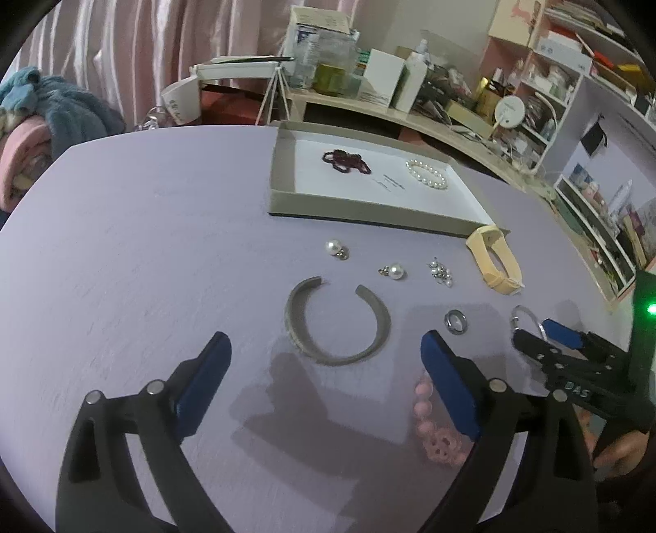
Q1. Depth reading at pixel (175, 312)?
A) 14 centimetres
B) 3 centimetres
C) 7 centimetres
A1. A

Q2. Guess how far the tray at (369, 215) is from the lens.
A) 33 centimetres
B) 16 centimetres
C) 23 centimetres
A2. C

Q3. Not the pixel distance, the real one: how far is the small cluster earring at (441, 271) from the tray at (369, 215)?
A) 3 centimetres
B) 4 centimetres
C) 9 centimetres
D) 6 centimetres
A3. C

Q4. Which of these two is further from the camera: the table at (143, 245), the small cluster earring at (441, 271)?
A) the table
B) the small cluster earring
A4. B

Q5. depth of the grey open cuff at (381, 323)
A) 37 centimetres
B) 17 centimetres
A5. B

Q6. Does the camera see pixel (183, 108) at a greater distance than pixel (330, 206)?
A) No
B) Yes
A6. B

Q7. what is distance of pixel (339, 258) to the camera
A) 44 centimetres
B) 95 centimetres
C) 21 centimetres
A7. C

